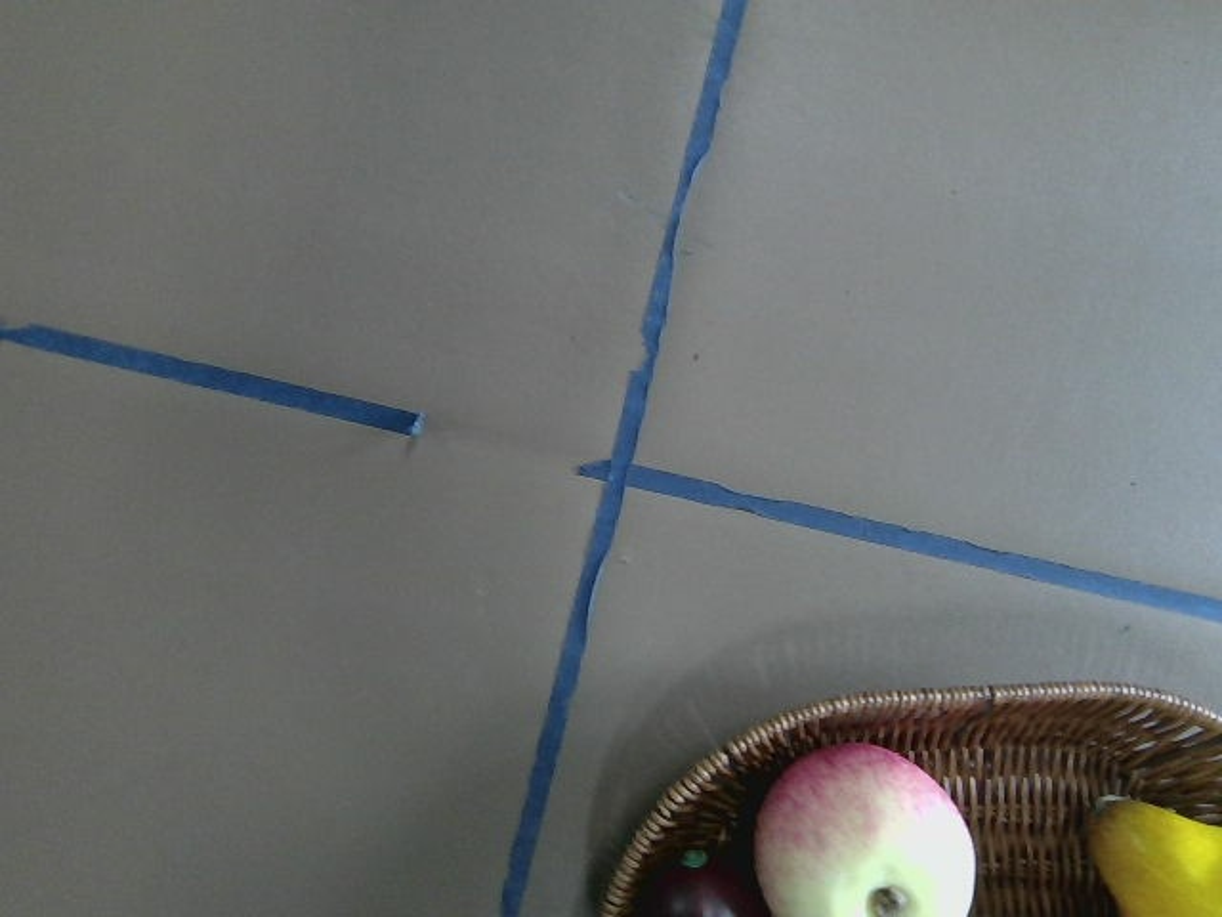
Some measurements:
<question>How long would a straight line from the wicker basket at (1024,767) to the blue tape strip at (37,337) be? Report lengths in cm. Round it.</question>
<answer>46</answer>
